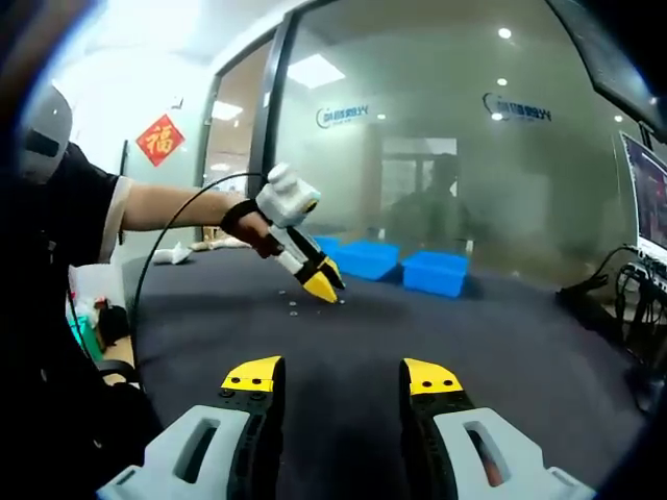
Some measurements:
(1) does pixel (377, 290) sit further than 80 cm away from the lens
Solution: Nope.
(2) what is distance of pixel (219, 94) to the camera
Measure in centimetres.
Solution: About 130.3 cm.
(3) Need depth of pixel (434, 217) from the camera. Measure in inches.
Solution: About 24.6 in.
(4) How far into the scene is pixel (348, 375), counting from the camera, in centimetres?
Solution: About 17.4 cm.
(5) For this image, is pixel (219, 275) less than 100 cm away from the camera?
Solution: Yep.
